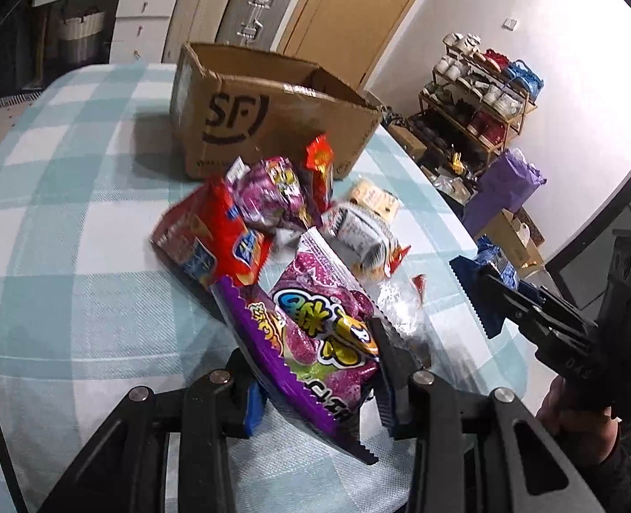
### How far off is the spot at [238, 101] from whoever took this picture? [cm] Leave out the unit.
22.2

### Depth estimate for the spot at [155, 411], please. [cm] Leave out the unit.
6.2

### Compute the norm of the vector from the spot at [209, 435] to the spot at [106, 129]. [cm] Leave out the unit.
41.1

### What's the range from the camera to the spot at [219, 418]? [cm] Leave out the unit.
6.3

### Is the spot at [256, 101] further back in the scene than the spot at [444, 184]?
No.

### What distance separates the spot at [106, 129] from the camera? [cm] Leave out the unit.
27.6

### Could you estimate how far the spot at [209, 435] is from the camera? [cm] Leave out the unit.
5.4

